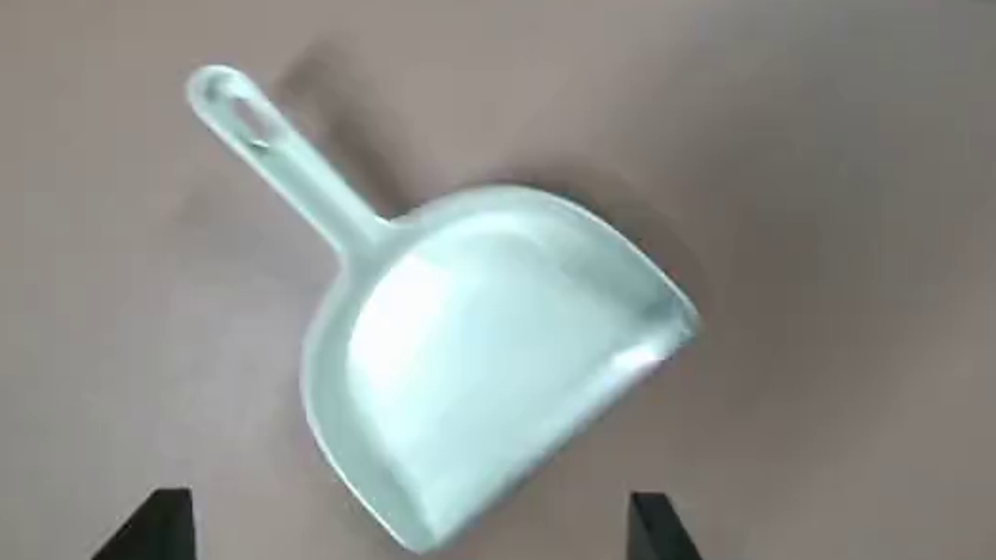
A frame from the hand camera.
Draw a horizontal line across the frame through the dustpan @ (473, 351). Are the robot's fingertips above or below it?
Below
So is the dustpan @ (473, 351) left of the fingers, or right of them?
Right
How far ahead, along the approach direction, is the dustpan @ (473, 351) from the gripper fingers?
Approximately 30.6 cm
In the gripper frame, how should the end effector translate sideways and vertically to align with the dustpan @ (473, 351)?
Right by 1.5 cm / down by 4.3 cm
